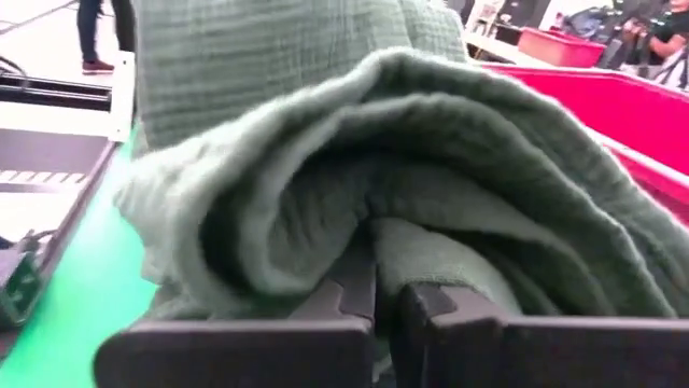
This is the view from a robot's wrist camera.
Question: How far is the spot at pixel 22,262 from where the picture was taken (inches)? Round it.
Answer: 11 in

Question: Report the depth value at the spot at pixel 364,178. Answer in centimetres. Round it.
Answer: 10 cm

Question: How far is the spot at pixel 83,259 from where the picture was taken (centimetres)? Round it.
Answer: 35 cm

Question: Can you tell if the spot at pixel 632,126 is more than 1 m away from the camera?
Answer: no

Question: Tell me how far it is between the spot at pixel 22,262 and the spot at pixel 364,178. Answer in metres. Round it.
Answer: 0.32 m

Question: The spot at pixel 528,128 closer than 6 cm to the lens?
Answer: no

